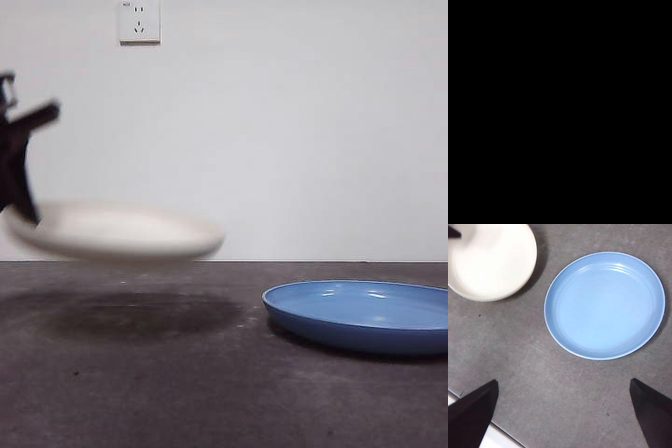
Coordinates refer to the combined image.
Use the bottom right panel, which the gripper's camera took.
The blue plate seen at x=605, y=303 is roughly 20.0 centimeters across.
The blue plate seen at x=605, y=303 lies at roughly 37.3 centimeters from the camera.
